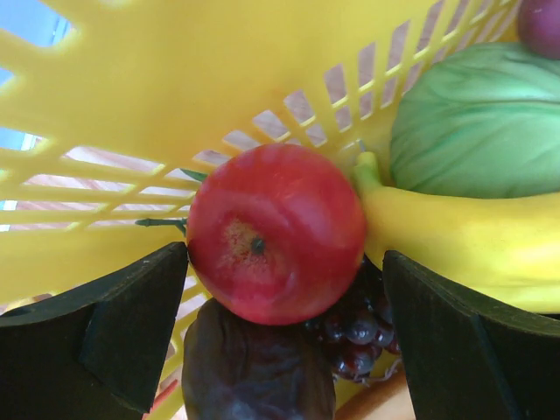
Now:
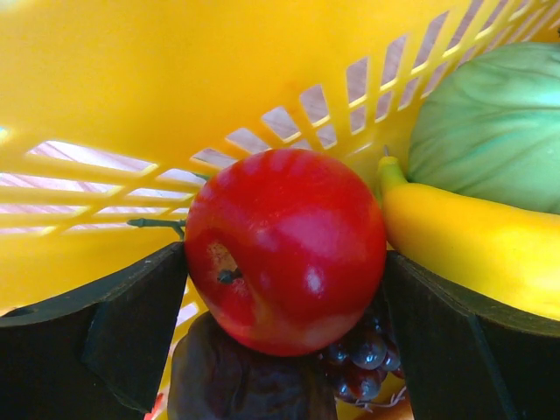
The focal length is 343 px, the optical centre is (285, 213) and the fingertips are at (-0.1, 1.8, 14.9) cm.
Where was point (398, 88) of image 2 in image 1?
[377, 88]
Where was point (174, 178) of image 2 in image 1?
[179, 178]
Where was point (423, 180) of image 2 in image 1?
[400, 171]
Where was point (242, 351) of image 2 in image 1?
[247, 327]
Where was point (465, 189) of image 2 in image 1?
[433, 178]
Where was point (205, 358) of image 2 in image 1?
[213, 336]
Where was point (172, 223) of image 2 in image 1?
[175, 221]
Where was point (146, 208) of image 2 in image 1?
[157, 206]
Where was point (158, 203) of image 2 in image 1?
[167, 200]
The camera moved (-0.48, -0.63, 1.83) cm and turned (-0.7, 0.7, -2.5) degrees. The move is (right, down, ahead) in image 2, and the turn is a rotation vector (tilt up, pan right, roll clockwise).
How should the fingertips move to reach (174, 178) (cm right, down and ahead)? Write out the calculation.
In image 1: (179, 178)
Lens distortion: small
With the camera's turn undone = (179, 178) rotated by (0.7, -0.7, 2.5) degrees = (176, 169)
Shift in y = 169 - 178 = -9 px, too small to triangulate
Depth ≈ 13.1 cm
Right of the camera = (x - centre x) * depth / focal length = (174 - 285) * 13.1 / 343 = -4.2 cm
Down from the camera = (y - centre y) * depth / focal length = (178 - 213) * 13.1 / 343 = -1.3 cm
Offset = (right, down, depth) - fingertips = (-4.2, -1.3, 13.1) - (-0.1, 1.8, 14.9) = (-4.1, -3.1, -1.8) cm
If I closed now, would that point be between the fingertips? no
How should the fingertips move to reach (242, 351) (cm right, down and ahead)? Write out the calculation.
In image 1: (247, 327)
Lens distortion: small
With the camera's turn undone = (247, 327) rotated by (0.7, -0.7, 2.5) degrees = (238, 321)
Shift in y = 321 - 351 = -30 px
Pixels from centre = 321 - 213 = 108 px
Depth = (focal length * move down - pixels from centre * move ahead) / shift = (343 * (-0.63) - 108 * 1.83) / (-30) = (-216.09 - 197.64) / (-30) = -413.73 / (-30) = 13.8 cm
Right of the camera = (x - centre x) * depth / focal length = (242 - 285) * 13.8 / 343 = -1.7 cm
Down from the camera = (y - centre y) * depth / focal length = (351 - 213) * 13.8 / 343 = 5.6 cm
Offset = (right, down, depth) - fingertips = (-1.7, 5.6, 13.8) - (-0.1, 1.8, 14.9) = (-1.6, 3.8, -1.1) cm
If I closed now, would that point be between the fingertips? maybe
